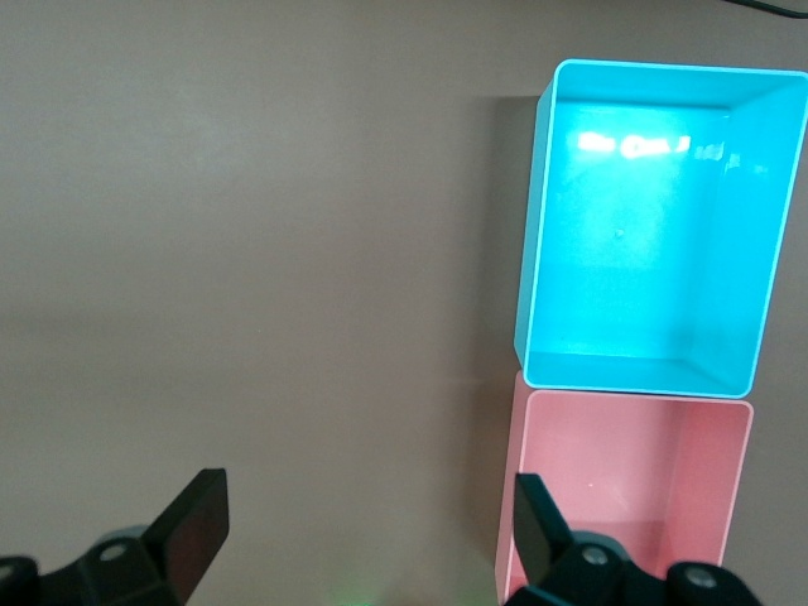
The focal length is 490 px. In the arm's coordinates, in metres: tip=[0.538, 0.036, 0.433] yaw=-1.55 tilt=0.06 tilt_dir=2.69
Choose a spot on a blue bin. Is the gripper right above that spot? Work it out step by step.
Blue bin: at (539, 227)
Going straight down, the gripper lands at: (404, 294)
Gap right in the picture: about 0.138 m
Gap up in the picture: about 0.080 m
Picture right, in the arm's axes = (cos(yaw), sin(yaw)) = (cos(-1.55), sin(-1.55)) = (0.021, -1.000)
Picture up, in the arm's axes = (-sin(yaw), cos(yaw)) = (1.000, 0.021)
Move = gap right * picture right + gap up * picture up = 0.138 * (0.021, -1.000) + 0.080 * (1.000, 0.021) = (0.083, -0.136) m
Goal = tip + move = (0.538, 0.036) + (0.083, -0.136) = (0.621, -0.100) m
Distance to move = sqrt(0.083^2 + (-0.136)^2) = 0.159 m
Lined up (within 0.02 m)? 0.159 >= 0.02, so no
